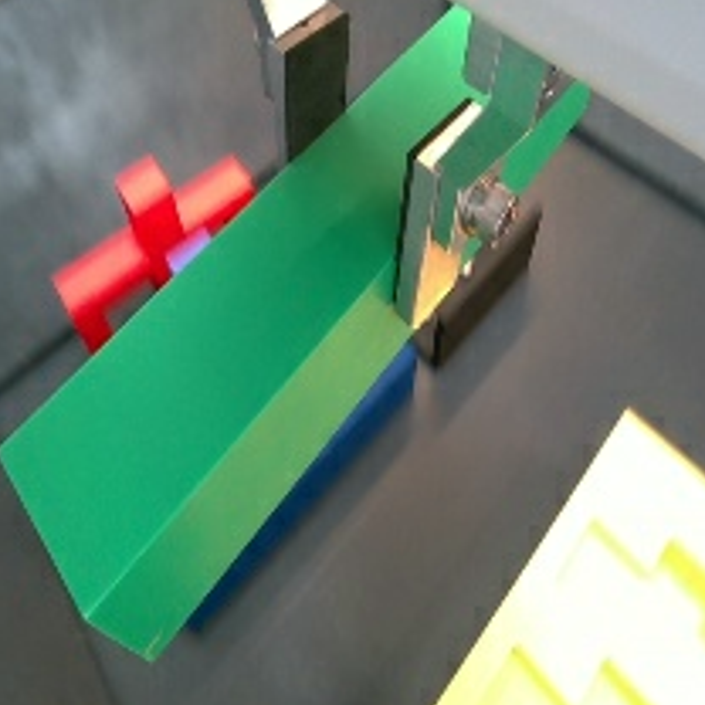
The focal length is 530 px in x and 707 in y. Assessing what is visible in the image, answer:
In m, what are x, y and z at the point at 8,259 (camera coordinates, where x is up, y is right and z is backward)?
(0.056, -0.273, -0.406)

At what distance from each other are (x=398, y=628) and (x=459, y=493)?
0.081m

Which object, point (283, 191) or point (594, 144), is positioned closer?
point (283, 191)

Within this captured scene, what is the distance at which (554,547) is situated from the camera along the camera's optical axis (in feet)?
0.964

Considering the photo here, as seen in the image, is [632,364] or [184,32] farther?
[184,32]

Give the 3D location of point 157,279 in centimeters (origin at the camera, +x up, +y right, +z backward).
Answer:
(4.2, -15.0, -40.1)

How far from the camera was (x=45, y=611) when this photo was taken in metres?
0.317

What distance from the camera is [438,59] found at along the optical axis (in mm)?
176

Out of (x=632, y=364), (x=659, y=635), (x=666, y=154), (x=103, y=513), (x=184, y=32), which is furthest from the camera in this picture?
(x=666, y=154)

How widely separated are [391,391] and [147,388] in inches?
10.33

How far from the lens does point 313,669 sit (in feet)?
1.044

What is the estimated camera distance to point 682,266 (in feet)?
1.490

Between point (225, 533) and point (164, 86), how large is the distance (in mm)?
409

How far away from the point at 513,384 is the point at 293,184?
11.55 inches

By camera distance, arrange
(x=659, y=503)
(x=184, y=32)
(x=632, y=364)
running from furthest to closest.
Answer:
(x=184, y=32), (x=632, y=364), (x=659, y=503)

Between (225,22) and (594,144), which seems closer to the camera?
(225,22)

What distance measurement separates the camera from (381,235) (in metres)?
0.145

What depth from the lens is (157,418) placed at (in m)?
0.121

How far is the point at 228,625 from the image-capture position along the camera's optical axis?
330 mm

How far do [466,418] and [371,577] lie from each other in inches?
4.46

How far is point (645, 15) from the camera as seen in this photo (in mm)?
55

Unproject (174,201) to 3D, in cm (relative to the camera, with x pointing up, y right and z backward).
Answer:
(8.2, -12.8, -37.6)

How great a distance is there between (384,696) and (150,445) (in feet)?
0.799
